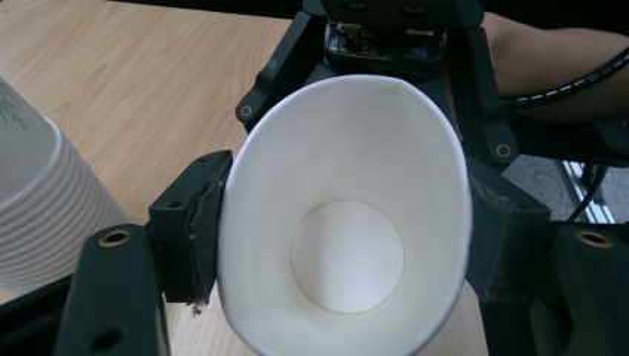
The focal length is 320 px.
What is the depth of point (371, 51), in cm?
15.0
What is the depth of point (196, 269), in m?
0.076
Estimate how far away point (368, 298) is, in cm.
11.0
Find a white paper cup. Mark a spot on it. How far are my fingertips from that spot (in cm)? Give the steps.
Where the fingertips would meet: pixel (343, 183), depth ≈ 11.2 cm
White paper cup: pixel (346, 227), depth ≈ 12.2 cm
Forward = object depth - fingertip depth = 12.2 - 11.2 = 1.0 cm
Right of the fingertips ≈ 0.2 cm
Down from the fingertips ≈ 1.7 cm
Total distance = √(forward² + right² + down²) = √(1.0² + 0.2² + 1.7²) = 2.0 cm
